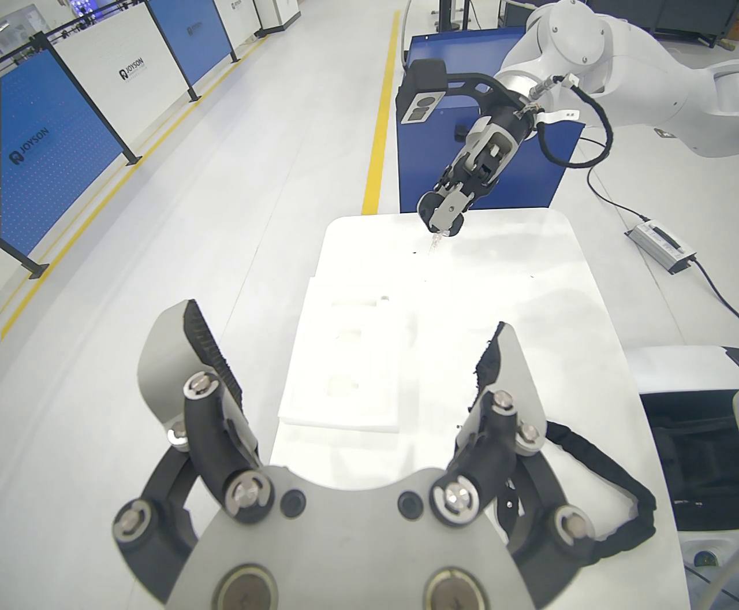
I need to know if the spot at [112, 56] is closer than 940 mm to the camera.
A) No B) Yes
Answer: A
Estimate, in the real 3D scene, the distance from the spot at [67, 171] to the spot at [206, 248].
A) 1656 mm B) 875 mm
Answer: A
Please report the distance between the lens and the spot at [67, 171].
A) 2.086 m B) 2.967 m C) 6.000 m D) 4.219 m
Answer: A
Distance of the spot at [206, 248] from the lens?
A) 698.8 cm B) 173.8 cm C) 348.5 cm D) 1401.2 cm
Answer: B
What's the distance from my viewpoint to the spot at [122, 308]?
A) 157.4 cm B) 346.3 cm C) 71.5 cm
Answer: A
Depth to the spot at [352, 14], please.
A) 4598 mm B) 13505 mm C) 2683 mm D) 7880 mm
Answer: A
